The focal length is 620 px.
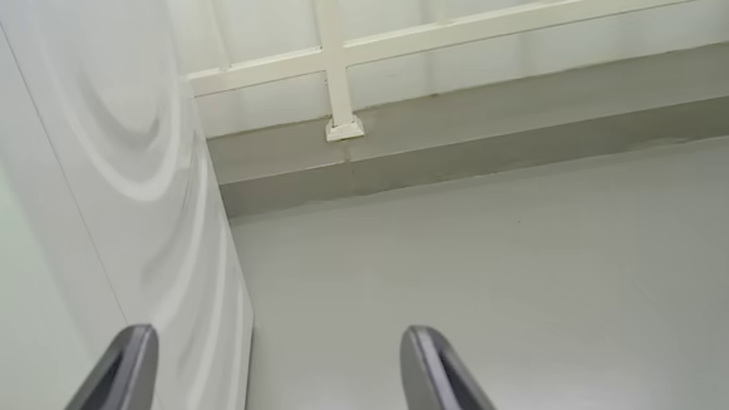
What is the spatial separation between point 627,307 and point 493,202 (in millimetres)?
349

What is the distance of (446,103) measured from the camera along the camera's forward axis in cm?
141.5

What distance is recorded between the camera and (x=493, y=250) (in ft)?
3.339

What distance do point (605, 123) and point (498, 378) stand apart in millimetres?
636

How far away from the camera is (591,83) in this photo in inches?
53.94

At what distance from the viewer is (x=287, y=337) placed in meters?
0.875

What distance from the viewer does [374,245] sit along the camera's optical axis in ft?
3.551

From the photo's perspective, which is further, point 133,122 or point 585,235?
point 585,235

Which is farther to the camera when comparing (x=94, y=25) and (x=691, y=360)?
(x=691, y=360)

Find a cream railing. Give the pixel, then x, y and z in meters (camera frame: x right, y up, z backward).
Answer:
[585,0], at (0.400, 0.375, -1.298)

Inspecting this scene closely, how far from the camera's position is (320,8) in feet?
4.055

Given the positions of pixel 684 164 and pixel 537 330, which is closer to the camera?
pixel 537 330

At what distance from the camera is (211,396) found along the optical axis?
1.934 ft

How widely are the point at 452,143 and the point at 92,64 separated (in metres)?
0.864

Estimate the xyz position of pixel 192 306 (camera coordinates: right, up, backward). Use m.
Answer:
(-0.168, -0.098, -0.581)

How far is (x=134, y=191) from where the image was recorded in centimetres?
47.5

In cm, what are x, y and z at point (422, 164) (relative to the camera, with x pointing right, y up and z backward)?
(10.2, 7.3, -123.6)

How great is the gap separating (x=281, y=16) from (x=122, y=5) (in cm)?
78.6
